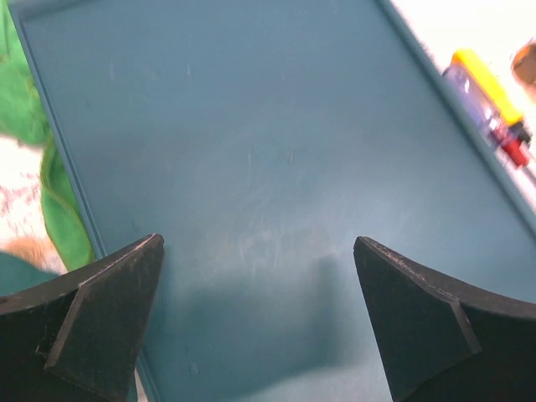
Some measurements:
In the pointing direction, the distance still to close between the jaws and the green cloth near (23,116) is nineteen centimetres.
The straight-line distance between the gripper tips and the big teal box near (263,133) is seven centimetres.
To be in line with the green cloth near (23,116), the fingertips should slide twenty-four centimetres left.
